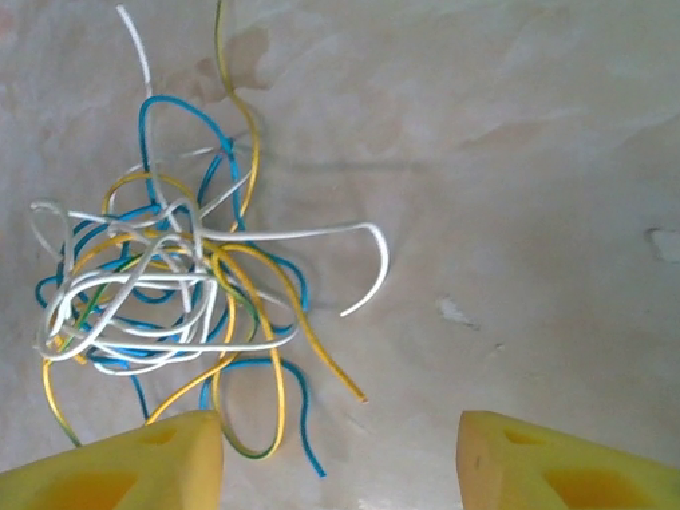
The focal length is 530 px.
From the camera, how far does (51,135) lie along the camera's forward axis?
0.281 m

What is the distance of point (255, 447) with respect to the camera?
170mm

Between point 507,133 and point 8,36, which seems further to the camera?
point 8,36

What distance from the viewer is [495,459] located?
0.247 ft

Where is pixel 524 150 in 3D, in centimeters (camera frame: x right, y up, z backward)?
(4.6, 2.6, -13.0)

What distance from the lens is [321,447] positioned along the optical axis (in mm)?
155

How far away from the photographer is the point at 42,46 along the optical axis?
30.3 cm

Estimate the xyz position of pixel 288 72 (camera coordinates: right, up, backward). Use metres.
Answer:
(-0.018, 0.063, -0.181)

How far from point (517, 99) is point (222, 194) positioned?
0.353ft

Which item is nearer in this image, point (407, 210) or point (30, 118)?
point (407, 210)

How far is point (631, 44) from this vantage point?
0.118 m

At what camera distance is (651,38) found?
0.381 ft

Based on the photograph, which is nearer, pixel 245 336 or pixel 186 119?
pixel 245 336

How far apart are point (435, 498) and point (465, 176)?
8.3 centimetres

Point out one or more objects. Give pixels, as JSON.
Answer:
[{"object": "cables", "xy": [163, 273]}]

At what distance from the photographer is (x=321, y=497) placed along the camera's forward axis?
153mm

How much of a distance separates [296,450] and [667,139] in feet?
0.420

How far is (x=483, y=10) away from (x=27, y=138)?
27.1cm
